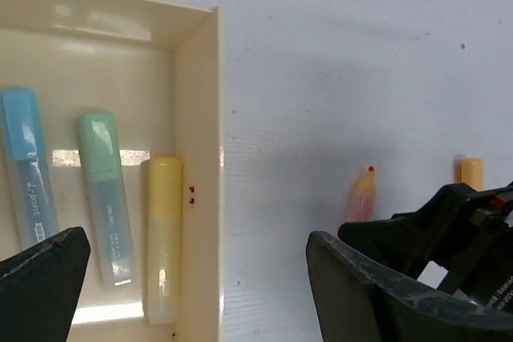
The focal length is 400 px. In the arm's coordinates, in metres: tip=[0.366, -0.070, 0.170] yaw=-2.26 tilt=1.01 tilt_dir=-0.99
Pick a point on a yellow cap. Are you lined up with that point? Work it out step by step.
Yellow cap: pixel (166, 169)
Spot straight below the gripper: (118, 229)
Error right in the image ≈ 0.032 m
Error up in the image ≈ 0.042 m
Image right, in the arm's axes = (cos(yaw), sin(yaw)) = (cos(-2.26), sin(-2.26)) = (-0.636, -0.772)
Image up, in the arm's axes = (-sin(yaw), cos(yaw)) = (0.772, -0.636)
Move = error right * image right + error up * image up = 0.032 * (-0.636, -0.772) + 0.042 * (0.772, -0.636) = (0.012, -0.051) m
New position = tip + move = (0.366, -0.070) + (0.012, -0.051) = (0.378, -0.121) m
Distance to move = sqrt(0.012^2 + (-0.051)^2) = 0.052 m
Lined up (within 0.02 m)? 0.052 >= 0.02, so no
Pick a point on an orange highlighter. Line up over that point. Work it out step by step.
Orange highlighter: pixel (362, 200)
Spot straight below the gripper: (118, 229)
Error right in the image ≈ 0.219 m
Error up in the image ≈ 0.024 m
Image right, in the arm's axes = (cos(yaw), sin(yaw)) = (cos(-2.26), sin(-2.26)) = (-0.636, -0.772)
Image up, in the arm's axes = (-sin(yaw), cos(yaw)) = (0.772, -0.636)
Move = error right * image right + error up * image up = 0.219 * (-0.636, -0.772) + 0.024 * (0.772, -0.636) = (-0.121, -0.184) m
New position = tip + move = (0.366, -0.070) + (-0.121, -0.184) = (0.245, -0.254) m
Distance to move = sqrt((-0.121)^2 + (-0.184)^2) = 0.220 m
Lined up before the move (within 0.02 m)? 0.220 >= 0.02, so no
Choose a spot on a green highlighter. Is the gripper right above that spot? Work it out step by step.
Green highlighter: pixel (100, 146)
Spot straight below the gripper: (118, 229)
Error right in the image ≈ -0.014 m
Error up in the image ≈ 0.055 m
Image right, in the arm's axes = (cos(yaw), sin(yaw)) = (cos(-2.26), sin(-2.26)) = (-0.636, -0.772)
Image up, in the arm's axes = (-sin(yaw), cos(yaw)) = (0.772, -0.636)
Move = error right * image right + error up * image up = -0.014 * (-0.636, -0.772) + 0.055 * (0.772, -0.636) = (0.051, -0.024) m
New position = tip + move = (0.366, -0.070) + (0.051, -0.024) = (0.417, -0.094) m
Distance to move = sqrt(0.051^2 + (-0.024)^2) = 0.056 m
Lined up (within 0.02 m)? 0.056 >= 0.02, so no
